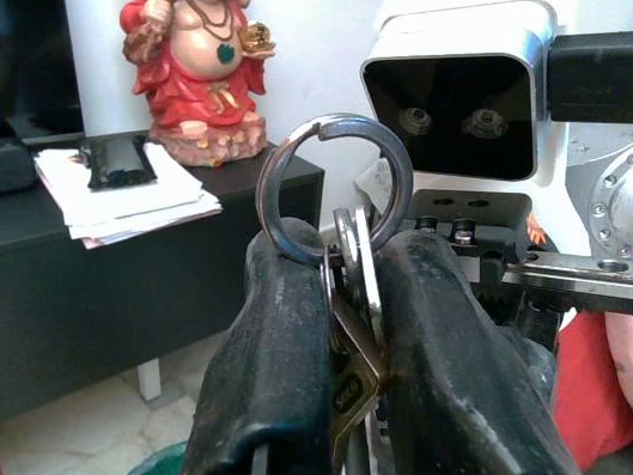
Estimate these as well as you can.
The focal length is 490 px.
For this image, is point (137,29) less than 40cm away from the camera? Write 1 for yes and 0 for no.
0
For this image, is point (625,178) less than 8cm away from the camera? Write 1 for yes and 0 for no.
0
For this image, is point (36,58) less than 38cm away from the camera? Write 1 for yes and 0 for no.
0
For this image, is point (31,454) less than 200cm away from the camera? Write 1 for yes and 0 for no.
1
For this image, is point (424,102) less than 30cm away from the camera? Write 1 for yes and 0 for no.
1
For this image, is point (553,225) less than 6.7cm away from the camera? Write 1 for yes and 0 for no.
0
